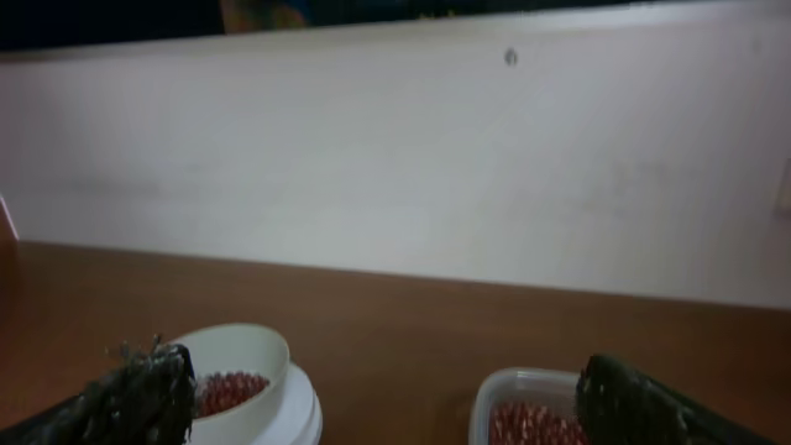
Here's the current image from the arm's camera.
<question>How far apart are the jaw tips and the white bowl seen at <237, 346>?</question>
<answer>It measures 320 mm.</answer>
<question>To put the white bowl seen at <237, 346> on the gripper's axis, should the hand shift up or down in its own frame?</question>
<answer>Shift down.</answer>
